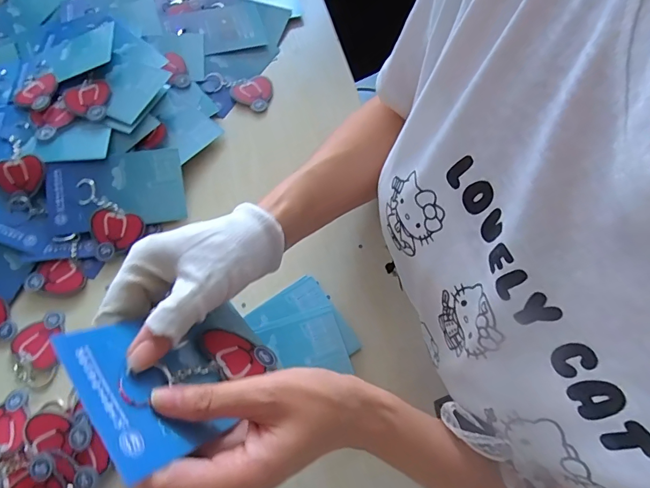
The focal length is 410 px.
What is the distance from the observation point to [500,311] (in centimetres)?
23.1

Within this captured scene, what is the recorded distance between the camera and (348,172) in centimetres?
33.3

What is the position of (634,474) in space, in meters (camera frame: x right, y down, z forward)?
(0.134, 0.101, 0.195)

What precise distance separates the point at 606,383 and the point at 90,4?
71.9 centimetres

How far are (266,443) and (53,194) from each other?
1.150ft

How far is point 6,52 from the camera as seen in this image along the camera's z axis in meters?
0.519

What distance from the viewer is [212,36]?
54.0 cm

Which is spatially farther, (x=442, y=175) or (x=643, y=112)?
(x=442, y=175)

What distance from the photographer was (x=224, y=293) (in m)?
0.237

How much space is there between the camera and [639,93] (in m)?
0.156

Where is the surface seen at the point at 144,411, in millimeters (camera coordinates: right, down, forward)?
(-89, 82, 195)

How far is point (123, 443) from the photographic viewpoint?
6.88 inches

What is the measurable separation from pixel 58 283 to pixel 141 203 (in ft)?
0.370

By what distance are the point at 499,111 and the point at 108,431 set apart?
0.239 meters

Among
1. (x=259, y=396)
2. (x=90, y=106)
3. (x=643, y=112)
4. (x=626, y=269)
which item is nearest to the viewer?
(x=643, y=112)

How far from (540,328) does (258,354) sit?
0.166 metres

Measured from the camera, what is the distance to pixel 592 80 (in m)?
0.171

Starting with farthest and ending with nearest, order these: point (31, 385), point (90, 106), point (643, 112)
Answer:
1. point (90, 106)
2. point (31, 385)
3. point (643, 112)

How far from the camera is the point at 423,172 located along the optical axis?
0.864 feet

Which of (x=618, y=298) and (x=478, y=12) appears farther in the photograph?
(x=478, y=12)

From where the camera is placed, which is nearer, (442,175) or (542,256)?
(542,256)

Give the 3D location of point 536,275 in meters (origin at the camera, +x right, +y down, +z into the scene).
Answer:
(0.101, 0.016, 0.212)

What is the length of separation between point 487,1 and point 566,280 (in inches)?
5.53
